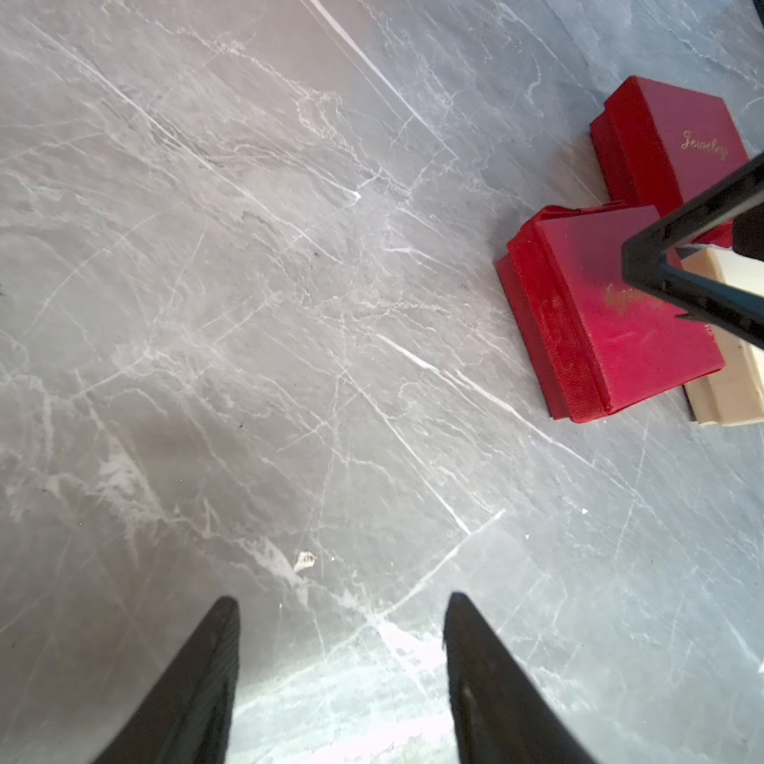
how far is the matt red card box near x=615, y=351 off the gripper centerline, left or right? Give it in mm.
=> right 116 millimeters
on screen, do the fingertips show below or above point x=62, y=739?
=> above
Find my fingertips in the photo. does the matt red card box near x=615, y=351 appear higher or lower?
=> higher
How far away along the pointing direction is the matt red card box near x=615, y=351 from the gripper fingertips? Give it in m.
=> 0.106 meters
